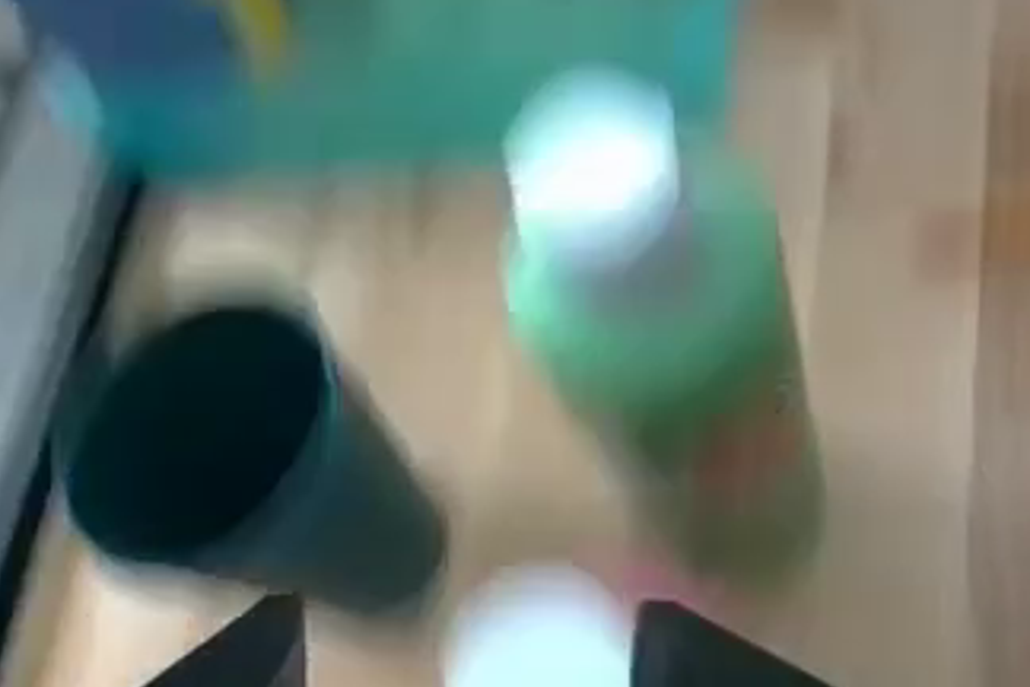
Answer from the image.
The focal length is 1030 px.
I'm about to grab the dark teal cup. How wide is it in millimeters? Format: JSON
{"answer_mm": 95}
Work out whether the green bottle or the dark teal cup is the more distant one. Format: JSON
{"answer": "dark teal cup"}
